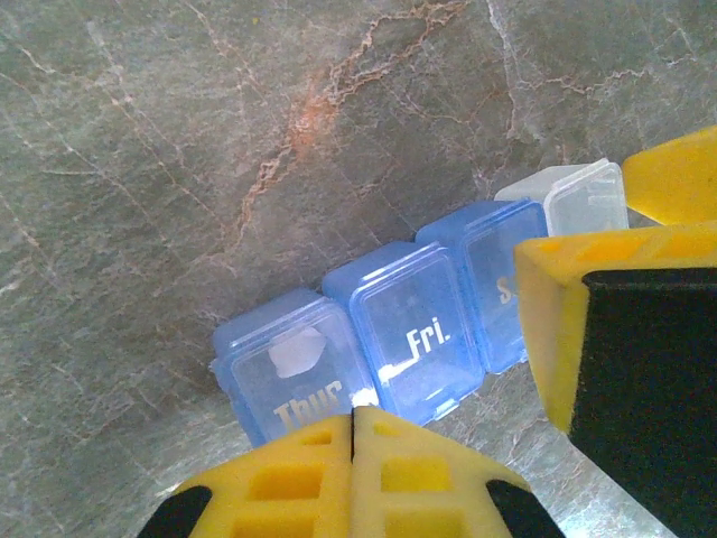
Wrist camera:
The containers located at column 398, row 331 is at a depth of 10 centimetres.
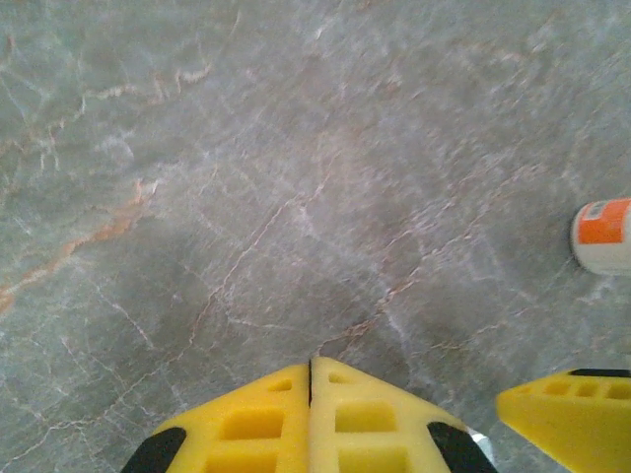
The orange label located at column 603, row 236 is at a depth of 21 centimetres.
